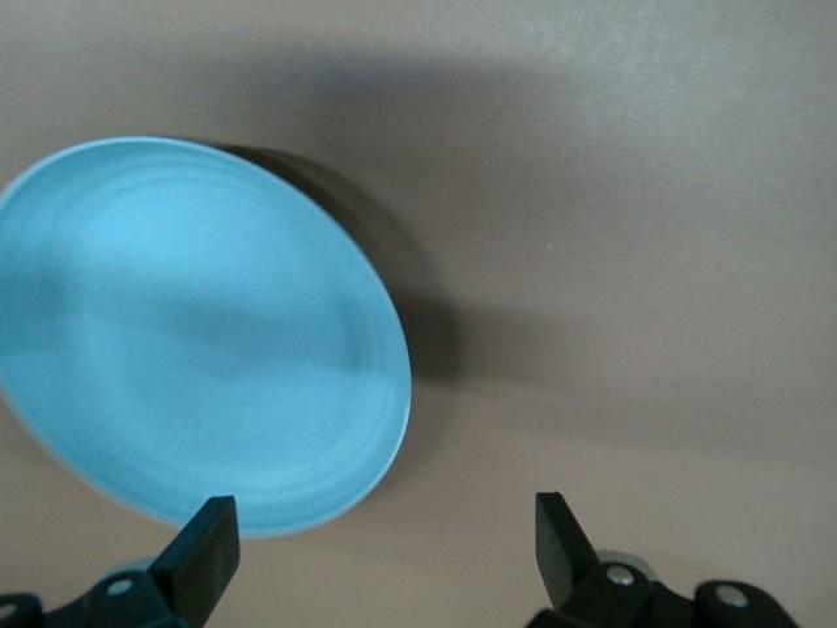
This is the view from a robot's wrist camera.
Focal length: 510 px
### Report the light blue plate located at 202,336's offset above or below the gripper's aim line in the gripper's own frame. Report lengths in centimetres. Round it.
Up by 4 cm.

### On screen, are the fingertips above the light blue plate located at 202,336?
No.

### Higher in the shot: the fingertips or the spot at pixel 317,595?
The fingertips.

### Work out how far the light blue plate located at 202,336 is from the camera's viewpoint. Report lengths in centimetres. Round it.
25 cm.

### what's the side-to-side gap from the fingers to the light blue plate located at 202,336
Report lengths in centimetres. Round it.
Left by 10 cm.

